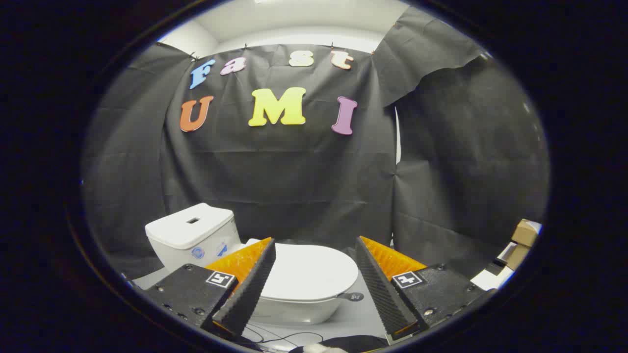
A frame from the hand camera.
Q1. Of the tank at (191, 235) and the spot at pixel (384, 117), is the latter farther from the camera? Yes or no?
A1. yes

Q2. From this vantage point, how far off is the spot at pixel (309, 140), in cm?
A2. It's about 104.2 centimetres away.

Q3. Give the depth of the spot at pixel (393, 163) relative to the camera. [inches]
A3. Roughly 39.6 inches.

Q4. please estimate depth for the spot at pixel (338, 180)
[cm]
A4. The camera is 112.1 centimetres from the spot at pixel (338, 180).

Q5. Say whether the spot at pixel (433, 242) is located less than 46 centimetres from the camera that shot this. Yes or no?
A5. no

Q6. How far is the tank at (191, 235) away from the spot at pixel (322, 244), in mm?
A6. I'd say 1029 millimetres.

